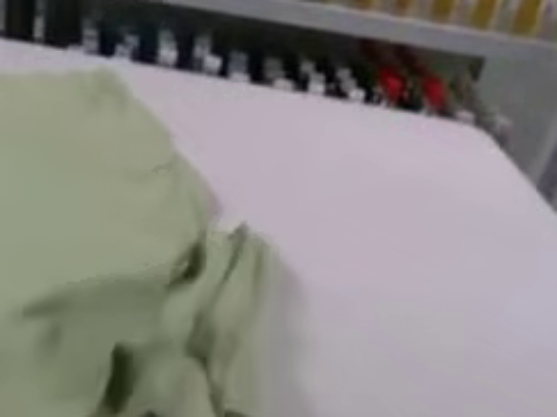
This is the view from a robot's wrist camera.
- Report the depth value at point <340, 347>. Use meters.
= 0.364
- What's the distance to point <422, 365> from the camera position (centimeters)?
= 36.8
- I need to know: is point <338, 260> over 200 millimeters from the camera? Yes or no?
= yes
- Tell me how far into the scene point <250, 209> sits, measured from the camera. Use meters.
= 0.467
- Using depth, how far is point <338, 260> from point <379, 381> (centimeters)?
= 10.3
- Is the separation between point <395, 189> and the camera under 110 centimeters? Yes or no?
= yes
